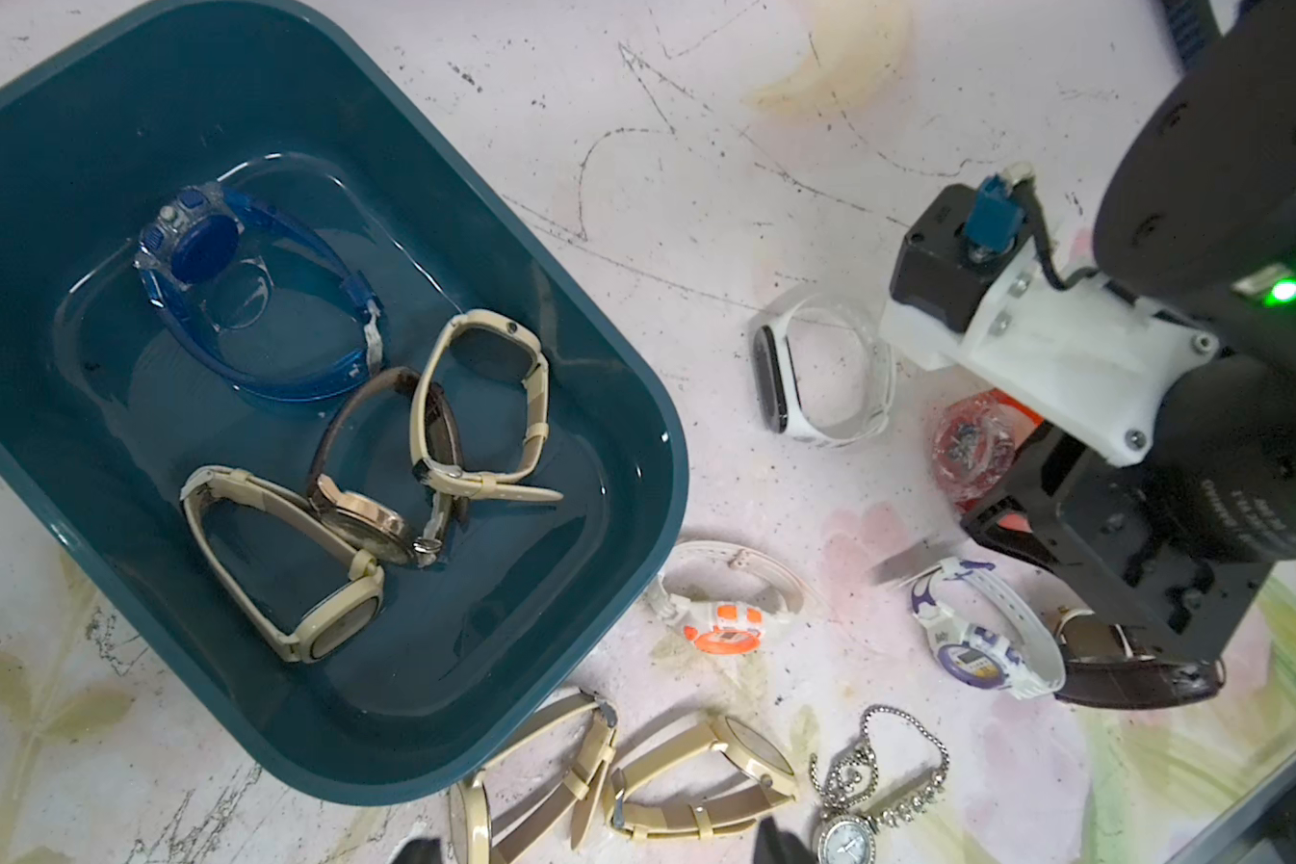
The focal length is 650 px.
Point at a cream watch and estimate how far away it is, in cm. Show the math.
Pixel: (713, 818)
Edge pixels: (625, 834), (773, 744)
Span in the image = √((773 − 625)² + (834 − 744)²) = 173 px
Physical span ≈ 6.5 cm
Distance from the camera = focal length × physical span / span in the image = 650 × 6.5 / 173 = 24.4 cm
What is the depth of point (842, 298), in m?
0.314
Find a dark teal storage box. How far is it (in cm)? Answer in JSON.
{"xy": [220, 83], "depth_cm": 23.9}
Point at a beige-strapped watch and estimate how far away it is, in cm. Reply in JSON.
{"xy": [482, 853], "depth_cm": 21.7}
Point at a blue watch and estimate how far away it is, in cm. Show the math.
Pixel: (187, 244)
Edge pixels: (207, 367), (315, 233)
Span in the image = √((315 − 207)² + (367 − 233)²) = 172 px
Physical span ≈ 6.4 cm
Distance from the camera = focal length × physical span / span in the image = 650 × 6.4 / 172 = 24.2 cm
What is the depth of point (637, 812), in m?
0.250
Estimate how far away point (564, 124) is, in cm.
30.5
